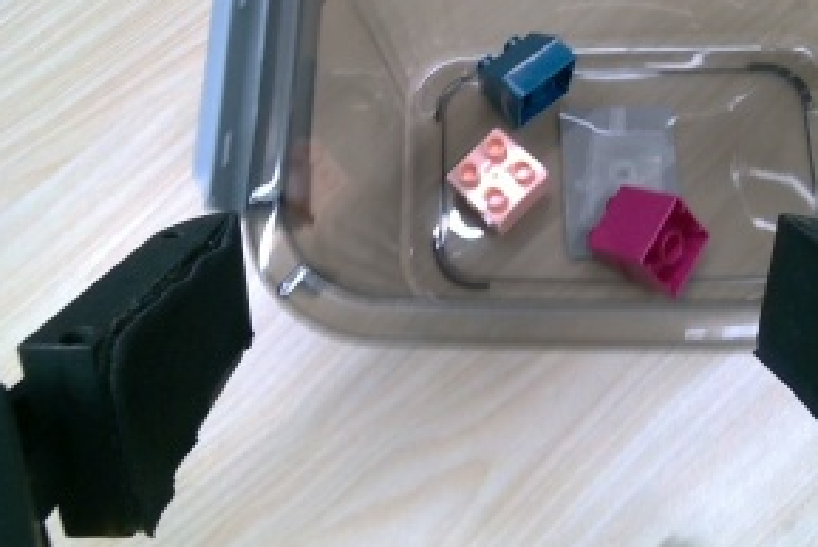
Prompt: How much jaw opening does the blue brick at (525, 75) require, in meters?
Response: Approximately 0.041 m.

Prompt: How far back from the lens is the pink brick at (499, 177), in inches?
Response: The camera is 10.4 in from the pink brick at (499, 177).

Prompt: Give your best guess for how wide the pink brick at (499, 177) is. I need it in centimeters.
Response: I'd put it at 3.4 cm.

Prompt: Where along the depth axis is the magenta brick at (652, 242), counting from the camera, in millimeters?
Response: Roughly 241 mm.

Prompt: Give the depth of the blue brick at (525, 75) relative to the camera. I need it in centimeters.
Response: Approximately 26.2 cm.

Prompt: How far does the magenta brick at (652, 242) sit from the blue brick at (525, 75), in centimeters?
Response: Close to 8.7 cm.

